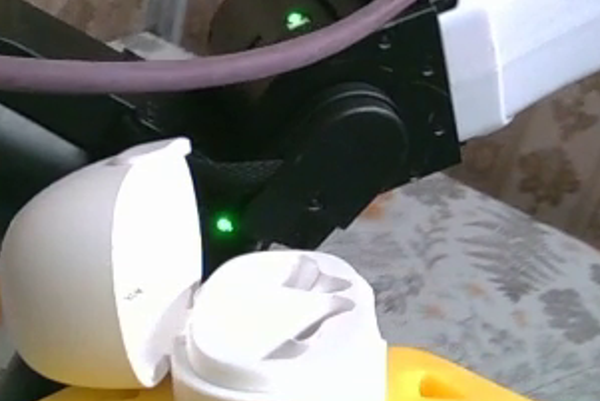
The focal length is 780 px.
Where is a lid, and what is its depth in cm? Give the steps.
Position in the image: (104, 252)
Edge pixels: (89, 167), (115, 388)
Size in the image = √((115 − 89)² + (388 − 167)²) = 223 px
Actual size ≈ 2.1 cm
Distance from the camera = focal length × actual size ÷ size in the image = 780 × 2.1 ÷ 223 = 7.3 cm
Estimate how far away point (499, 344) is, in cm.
60.7
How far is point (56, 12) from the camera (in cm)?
92.3
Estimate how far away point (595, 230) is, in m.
0.826
